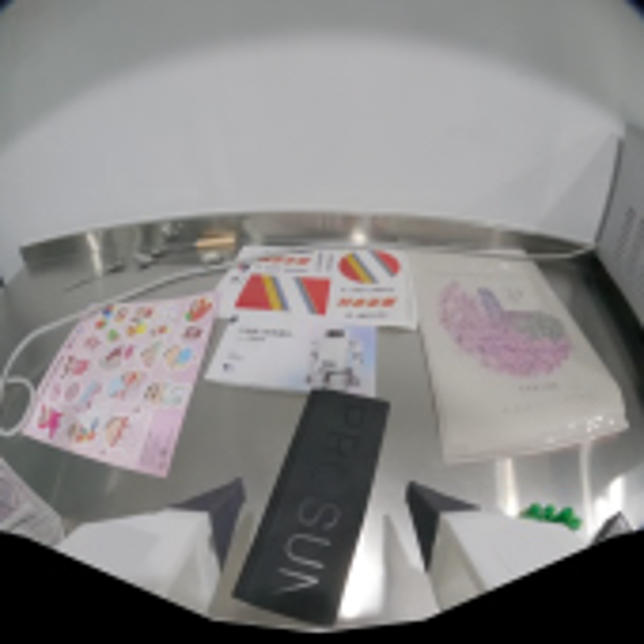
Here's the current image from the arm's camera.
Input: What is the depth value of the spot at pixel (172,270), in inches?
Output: about 16.7 in
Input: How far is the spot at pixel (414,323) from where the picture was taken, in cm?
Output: about 33.1 cm
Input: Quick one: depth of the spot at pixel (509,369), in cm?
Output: about 28.2 cm
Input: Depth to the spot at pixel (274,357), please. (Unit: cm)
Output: about 30.1 cm
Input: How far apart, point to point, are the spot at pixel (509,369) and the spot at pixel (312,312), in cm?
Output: about 20.9 cm
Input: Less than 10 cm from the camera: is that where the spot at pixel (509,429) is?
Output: nope
